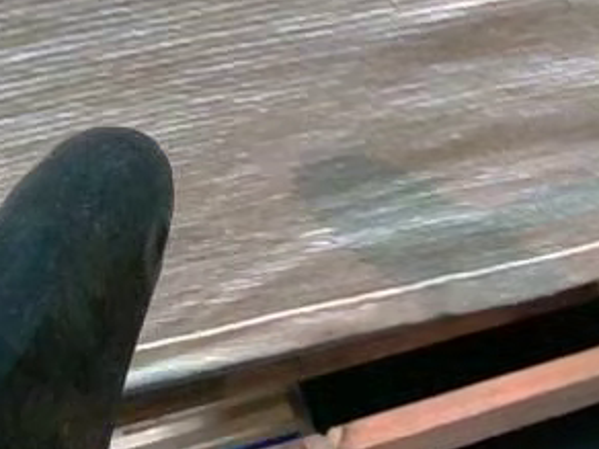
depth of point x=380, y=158 15.8 centimetres
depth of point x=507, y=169 16.8 centimetres
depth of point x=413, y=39 13.6 centimetres
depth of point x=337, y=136 15.0 centimetres
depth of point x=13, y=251 7.2 centimetres
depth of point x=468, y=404 21.4 centimetres
